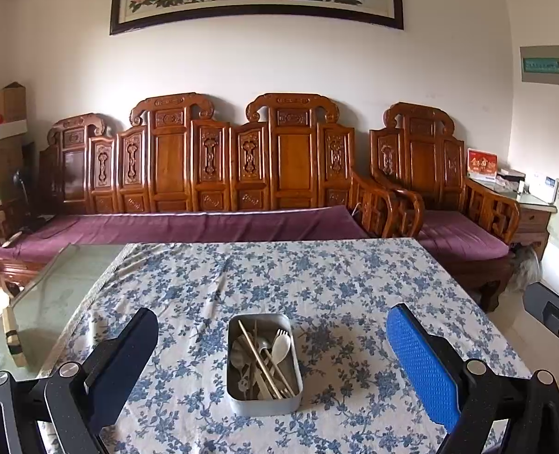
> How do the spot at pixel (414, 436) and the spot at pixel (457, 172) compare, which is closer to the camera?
The spot at pixel (414, 436).
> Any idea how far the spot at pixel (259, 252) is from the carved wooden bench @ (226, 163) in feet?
2.6 ft.
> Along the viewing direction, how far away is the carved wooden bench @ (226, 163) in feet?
5.0 ft.
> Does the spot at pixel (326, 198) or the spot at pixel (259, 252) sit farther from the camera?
The spot at pixel (326, 198).
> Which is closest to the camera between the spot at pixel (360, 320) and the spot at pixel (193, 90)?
The spot at pixel (360, 320).
